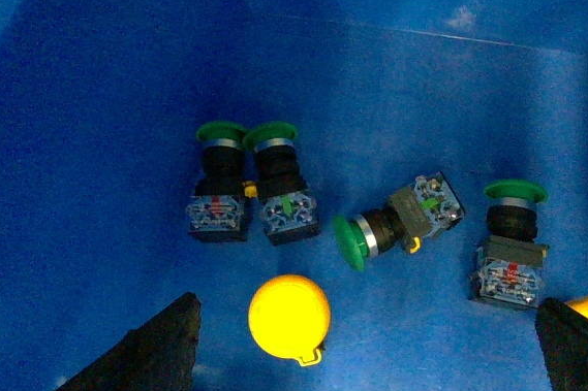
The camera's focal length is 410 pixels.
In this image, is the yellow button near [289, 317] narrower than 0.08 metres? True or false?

true

